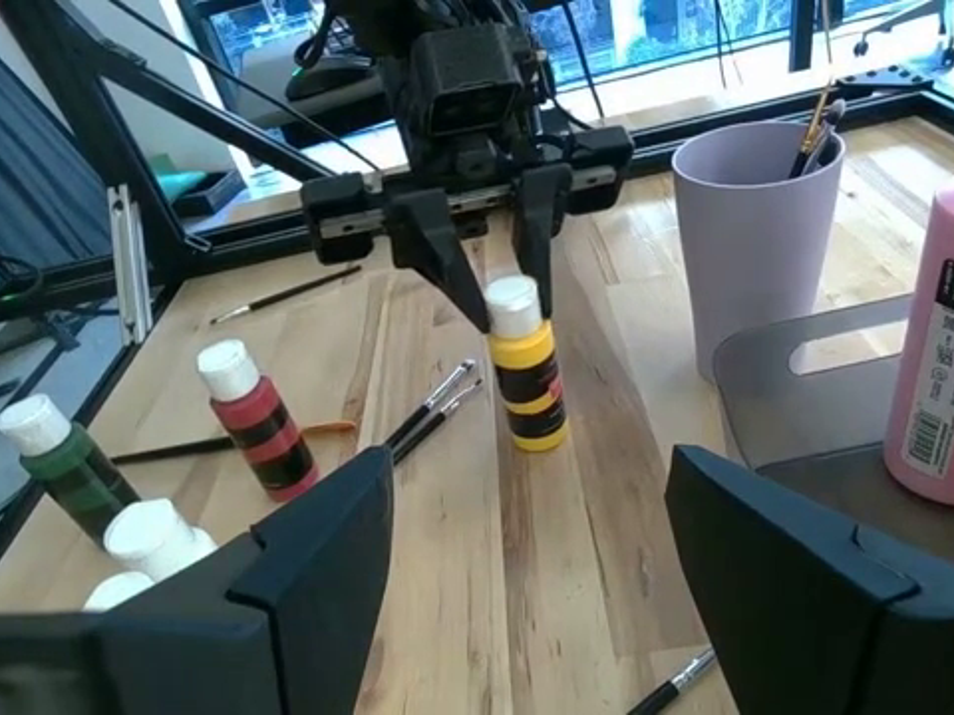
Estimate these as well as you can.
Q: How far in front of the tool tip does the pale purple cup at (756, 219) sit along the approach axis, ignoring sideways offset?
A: 192 millimeters more.
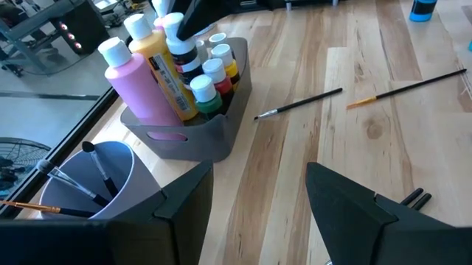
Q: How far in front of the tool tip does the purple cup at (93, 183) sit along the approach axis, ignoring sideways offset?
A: 89 millimeters more.
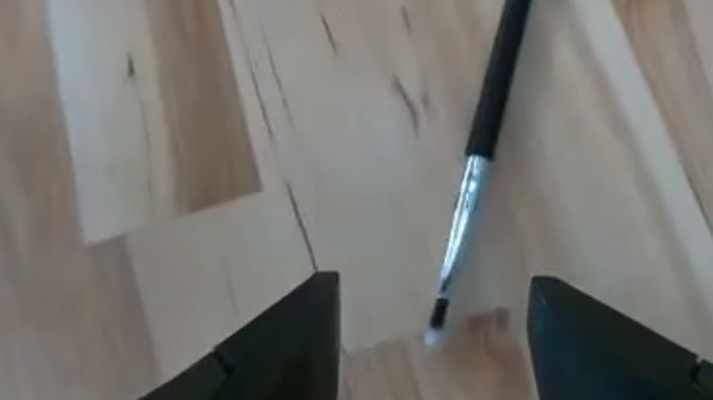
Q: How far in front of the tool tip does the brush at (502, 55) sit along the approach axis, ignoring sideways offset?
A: 47 millimeters more.
